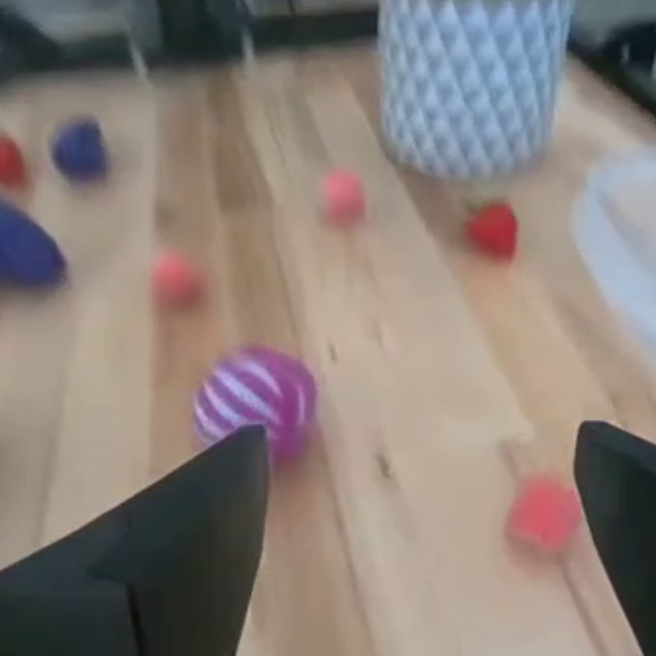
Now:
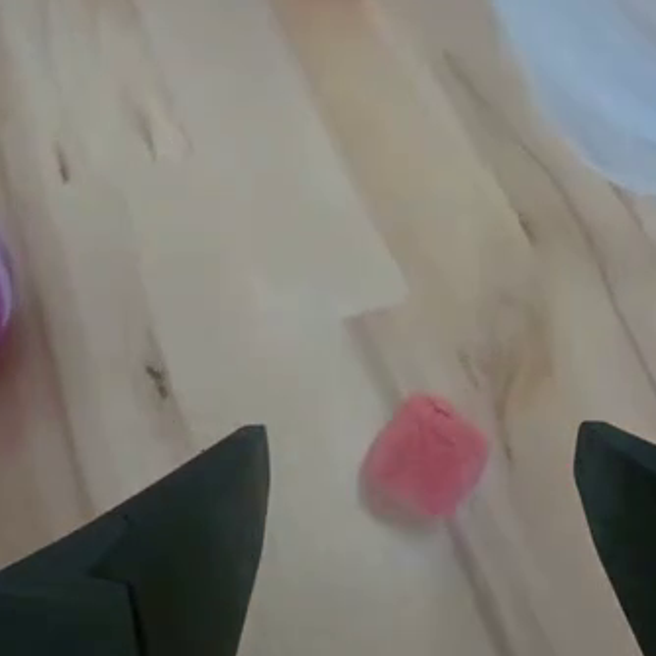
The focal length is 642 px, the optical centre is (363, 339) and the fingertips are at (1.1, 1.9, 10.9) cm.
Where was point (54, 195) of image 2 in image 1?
[327, 369]
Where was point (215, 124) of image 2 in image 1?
[418, 335]
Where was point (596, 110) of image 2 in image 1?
[653, 327]
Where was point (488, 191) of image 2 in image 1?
[587, 378]
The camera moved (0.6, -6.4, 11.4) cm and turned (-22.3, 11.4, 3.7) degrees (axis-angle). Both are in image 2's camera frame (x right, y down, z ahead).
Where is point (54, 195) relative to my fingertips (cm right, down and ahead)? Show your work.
Same point in image 1: (327, 369)
Lens distortion: small
With the camera's turn undone = (327, 369) rotated by (22.3, -11.4, -3.7) degrees = (181, 113)
Parallax in x = 181 − 54 = 127 px
Pixels from centre = 181 − 363 = -182 px
Depth = (focal length × move right − pixels from centre × move ahead) ÷ parallax = (642 × 0.6 − (-182) × 11.4) ÷ 127 = (385.2 − (-2074.8)) ÷ 127 = 2460 ÷ 127 = 19.4 cm
Right of the camera = (x − centre x) × depth ÷ focal length = (54 − 363) × 19.4 ÷ 642 = -9.3 cm
Down from the camera = (y − centre y) × depth ÷ focal length = (195 − 339) × 19.4 ÷ 642 = -4.4 cm
From the fingertips = (right, down, depth) − fingertips = (-9.3, -4.4, 19.4) − (1.1, 1.9, 10.9) = (-10.4, -6.3, 8.5) cm
If I closed now, would that point be between the fingertips? no
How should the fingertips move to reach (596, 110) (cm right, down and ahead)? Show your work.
Same point in image 1: (653, 327)
Lens distortion: small
With the camera's turn undone = (653, 327) rotated by (22.3, -11.4, -3.7) degrees = (518, 55)
Parallax in x = 518 − 596 = -78 px
Pixels from centre = 518 − 363 = 155 px
Depth = (focal length × move right − pixels from centre × move ahead) ÷ parallax = (642 × 0.6 − 155 × 11.4) ÷ (-78) = (385.2 − 1767) ÷ (-78) = -1381.8 ÷ (-78) = 17.7 cm
Right of the camera = (x − centre x) × depth ÷ focal length = (596 − 363) × 17.7 ÷ 642 = 6.4 cm
Down from the camera = (y − centre y) × depth ÷ focal length = (110 − 339) × 17.7 ÷ 642 = -6.3 cm
From the fingertips = (right, down, depth) − fingertips = (6.4, -6.3, 17.7) − (1.1, 1.9, 10.9) = (5.3, -8.2, 6.8) cm
If I closed now, would that point be between the fingertips? no
